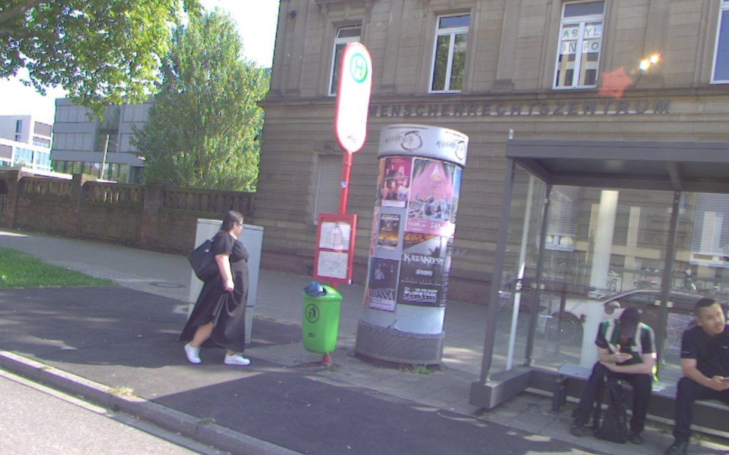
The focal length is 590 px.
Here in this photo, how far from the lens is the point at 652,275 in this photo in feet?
43.4

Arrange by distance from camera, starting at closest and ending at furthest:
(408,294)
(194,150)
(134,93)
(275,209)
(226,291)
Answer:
(226,291), (408,294), (275,209), (134,93), (194,150)

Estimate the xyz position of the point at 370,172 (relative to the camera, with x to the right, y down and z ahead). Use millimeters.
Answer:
(189, -1522, 17246)

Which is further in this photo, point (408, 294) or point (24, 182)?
point (24, 182)

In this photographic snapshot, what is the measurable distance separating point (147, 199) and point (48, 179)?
694 centimetres

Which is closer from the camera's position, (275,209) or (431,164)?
(431,164)

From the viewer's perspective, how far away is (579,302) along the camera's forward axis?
13.9 m

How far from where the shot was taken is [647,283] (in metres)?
13.3

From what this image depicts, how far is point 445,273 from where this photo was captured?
7.16 meters

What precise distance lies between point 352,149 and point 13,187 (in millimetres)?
25424

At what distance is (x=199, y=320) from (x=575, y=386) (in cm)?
397

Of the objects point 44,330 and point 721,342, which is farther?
point 44,330

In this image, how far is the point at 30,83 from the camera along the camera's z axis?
23776 millimetres

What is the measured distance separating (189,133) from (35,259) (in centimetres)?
2366

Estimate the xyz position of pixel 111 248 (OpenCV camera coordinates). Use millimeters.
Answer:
(-9391, 759, 21896)

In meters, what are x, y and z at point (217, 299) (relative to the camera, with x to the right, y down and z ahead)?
(-1.49, 0.71, 5.98)

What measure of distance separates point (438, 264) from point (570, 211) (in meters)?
8.65

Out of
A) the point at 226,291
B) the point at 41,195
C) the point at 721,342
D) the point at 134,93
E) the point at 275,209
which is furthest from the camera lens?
the point at 41,195

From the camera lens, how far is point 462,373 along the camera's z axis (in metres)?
7.16

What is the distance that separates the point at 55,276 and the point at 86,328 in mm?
4762

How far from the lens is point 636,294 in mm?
13320

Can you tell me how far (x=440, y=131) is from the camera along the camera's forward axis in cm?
699

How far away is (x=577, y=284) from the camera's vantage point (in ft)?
46.2
